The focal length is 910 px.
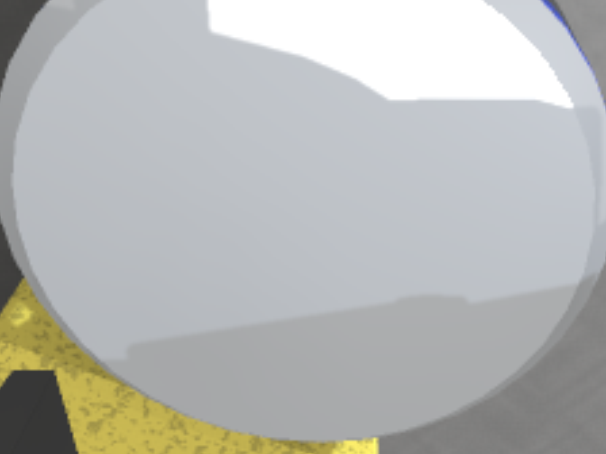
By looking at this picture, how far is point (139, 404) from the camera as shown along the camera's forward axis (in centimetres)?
15.1

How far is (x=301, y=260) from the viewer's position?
127 millimetres

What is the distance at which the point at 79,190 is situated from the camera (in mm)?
125

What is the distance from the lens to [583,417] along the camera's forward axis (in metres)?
0.182

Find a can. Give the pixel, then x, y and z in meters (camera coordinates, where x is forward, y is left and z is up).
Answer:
(307, 155), at (0.119, -0.001, 0.009)

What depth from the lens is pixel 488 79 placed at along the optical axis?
0.111 meters

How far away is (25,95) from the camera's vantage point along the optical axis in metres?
0.119
